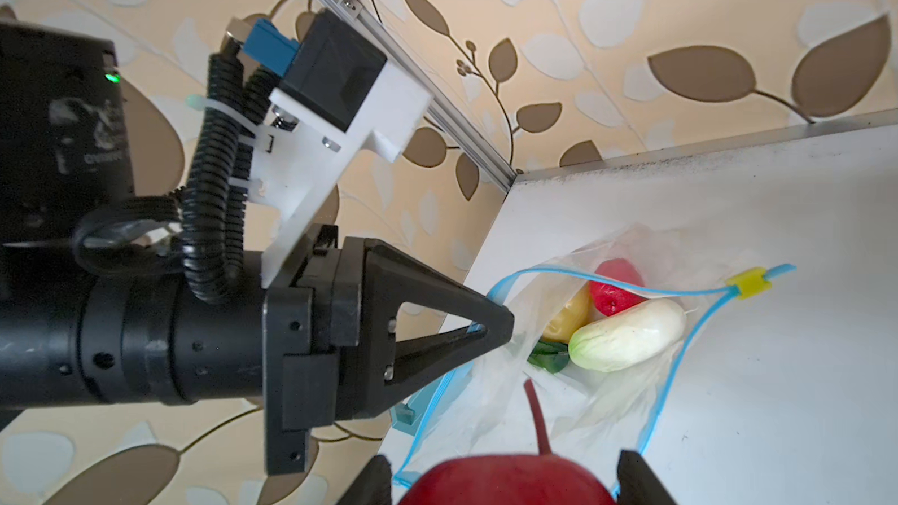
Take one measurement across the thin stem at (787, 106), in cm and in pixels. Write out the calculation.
Real span: about 7.2 cm
Endpoints: (756, 89), (814, 121)
Span in pixels = sqrt((814 - 756)^2 + (121 - 89)^2) = 66 px
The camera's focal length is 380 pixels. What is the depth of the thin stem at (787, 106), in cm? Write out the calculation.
Distance from the camera = focal length * real span / span in pixels = 380 * 7.2 / 66 = 41.5 cm
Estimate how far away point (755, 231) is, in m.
0.380
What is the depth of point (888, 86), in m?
0.355
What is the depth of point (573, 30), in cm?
46.0
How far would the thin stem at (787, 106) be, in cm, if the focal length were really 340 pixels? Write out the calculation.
Distance from the camera = focal length * real span / span in pixels = 340 * 7.2 / 66 = 37.1 cm
